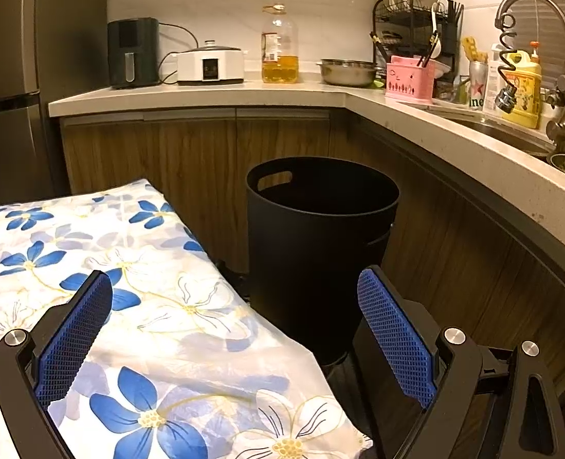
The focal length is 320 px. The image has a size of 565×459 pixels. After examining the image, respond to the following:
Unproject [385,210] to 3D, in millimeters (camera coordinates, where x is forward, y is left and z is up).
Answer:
(369, -127, 20)

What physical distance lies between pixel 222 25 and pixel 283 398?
1.458 meters

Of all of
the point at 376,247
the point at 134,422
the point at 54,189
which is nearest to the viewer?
the point at 134,422

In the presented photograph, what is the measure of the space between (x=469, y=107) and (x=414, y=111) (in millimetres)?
524

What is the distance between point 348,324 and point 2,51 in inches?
45.66

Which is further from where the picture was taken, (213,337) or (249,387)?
(213,337)

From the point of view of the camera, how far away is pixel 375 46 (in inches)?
51.73

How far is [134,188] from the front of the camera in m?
0.584

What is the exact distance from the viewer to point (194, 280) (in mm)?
359

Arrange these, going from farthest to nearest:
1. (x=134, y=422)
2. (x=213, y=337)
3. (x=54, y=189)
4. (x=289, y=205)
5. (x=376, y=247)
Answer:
(x=54, y=189) > (x=289, y=205) > (x=376, y=247) > (x=213, y=337) > (x=134, y=422)

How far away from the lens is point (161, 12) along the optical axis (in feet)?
3.641

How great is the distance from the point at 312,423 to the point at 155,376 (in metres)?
0.135

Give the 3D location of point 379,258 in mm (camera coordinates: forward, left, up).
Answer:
(429, -138, -43)

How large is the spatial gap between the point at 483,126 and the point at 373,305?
999mm

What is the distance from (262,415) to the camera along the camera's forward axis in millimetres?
216

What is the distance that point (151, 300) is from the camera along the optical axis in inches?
12.20

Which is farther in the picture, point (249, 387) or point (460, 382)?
point (249, 387)

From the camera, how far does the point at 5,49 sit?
1.766 ft

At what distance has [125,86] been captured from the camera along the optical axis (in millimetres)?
1025

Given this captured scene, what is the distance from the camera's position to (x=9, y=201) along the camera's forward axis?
2.583 feet

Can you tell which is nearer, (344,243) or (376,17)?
(344,243)

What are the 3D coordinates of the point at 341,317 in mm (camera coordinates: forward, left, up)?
(456, -91, -134)

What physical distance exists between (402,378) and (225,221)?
3.339 feet
